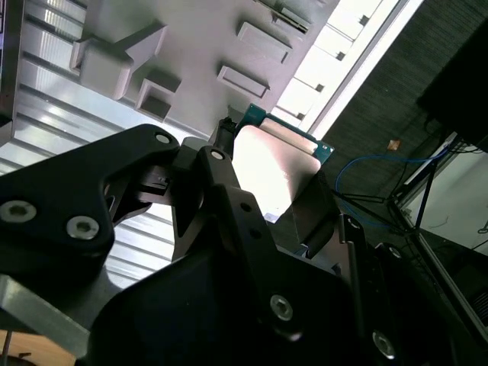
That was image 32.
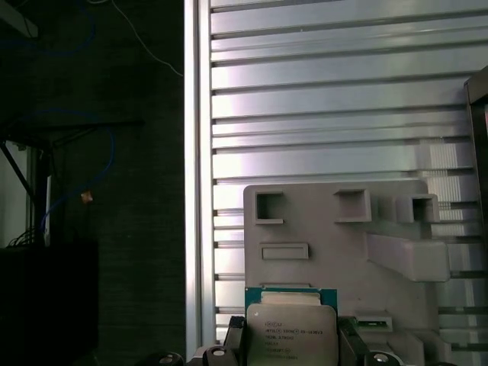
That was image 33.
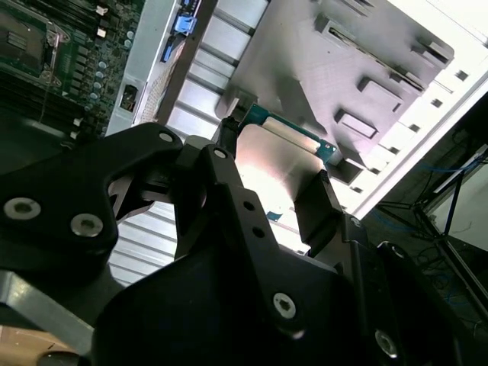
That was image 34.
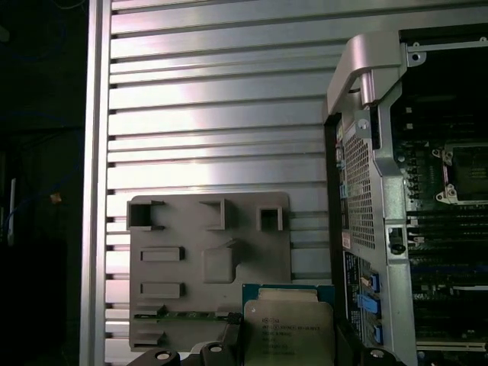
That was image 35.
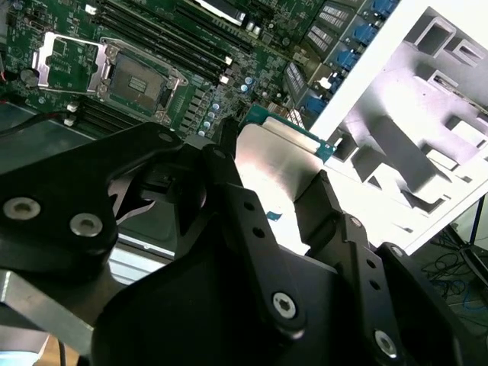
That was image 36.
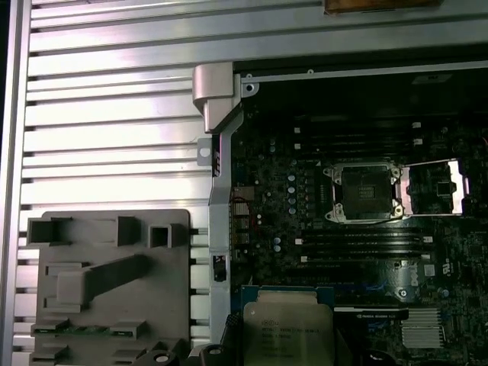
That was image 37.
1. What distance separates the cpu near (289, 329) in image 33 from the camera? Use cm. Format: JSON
{"estimate_cm": 14.3}
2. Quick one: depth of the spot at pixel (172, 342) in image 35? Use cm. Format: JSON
{"estimate_cm": 38.8}
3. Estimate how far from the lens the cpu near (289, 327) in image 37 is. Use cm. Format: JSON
{"estimate_cm": 13.5}
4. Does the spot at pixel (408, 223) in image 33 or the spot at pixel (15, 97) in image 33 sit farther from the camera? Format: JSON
{"estimate": "spot at pixel (15, 97) in image 33"}
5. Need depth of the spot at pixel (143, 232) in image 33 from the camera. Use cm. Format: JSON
{"estimate_cm": 133.8}
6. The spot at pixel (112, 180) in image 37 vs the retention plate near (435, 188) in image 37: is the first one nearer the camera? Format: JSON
{"estimate": false}
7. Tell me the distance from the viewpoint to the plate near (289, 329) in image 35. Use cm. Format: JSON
{"estimate_cm": 13.5}
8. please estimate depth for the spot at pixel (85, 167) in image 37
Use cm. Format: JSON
{"estimate_cm": 43.5}
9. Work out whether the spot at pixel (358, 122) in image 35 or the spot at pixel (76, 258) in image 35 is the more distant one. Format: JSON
{"estimate": "spot at pixel (76, 258) in image 35"}
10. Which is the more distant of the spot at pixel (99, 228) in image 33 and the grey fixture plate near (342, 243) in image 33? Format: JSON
{"estimate": "spot at pixel (99, 228) in image 33"}
